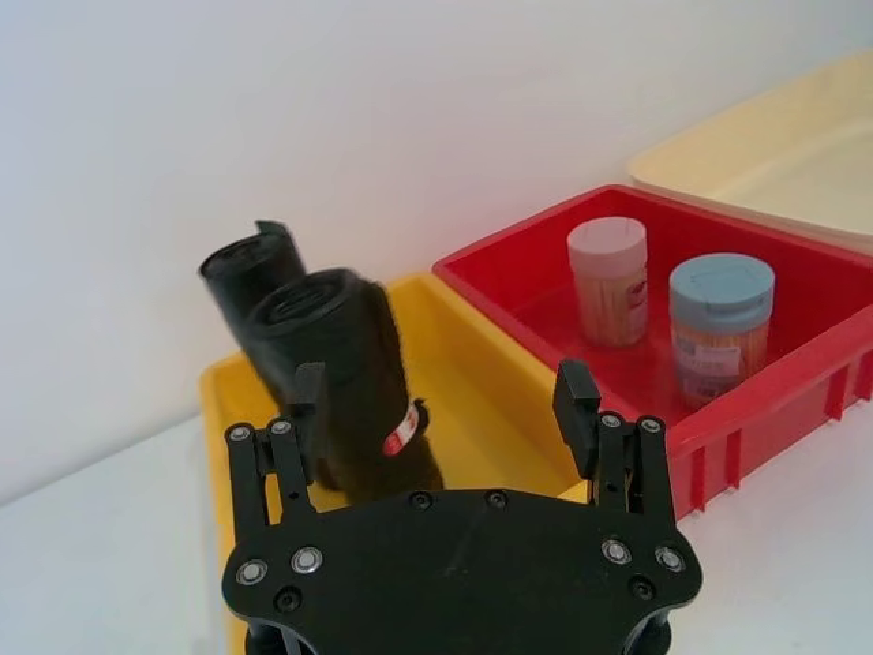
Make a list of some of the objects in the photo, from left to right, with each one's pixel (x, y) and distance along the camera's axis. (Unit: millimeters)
1. black plastic bag roll: [240, 274]; 247 mm
2. black plastic bag roll: [377, 446]; 227 mm
3. yellow plastic bin: [489, 399]; 366 mm
4. beige plastic tray: [797, 156]; 546 mm
5. red plastic bin: [821, 343]; 246 mm

